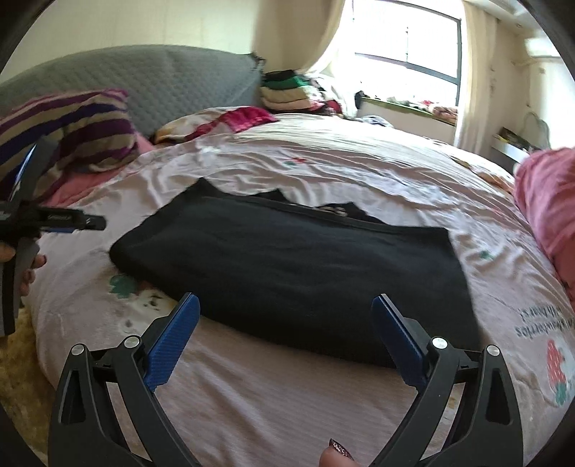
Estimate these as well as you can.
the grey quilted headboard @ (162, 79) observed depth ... 0.80 metres
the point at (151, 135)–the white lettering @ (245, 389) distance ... Not found
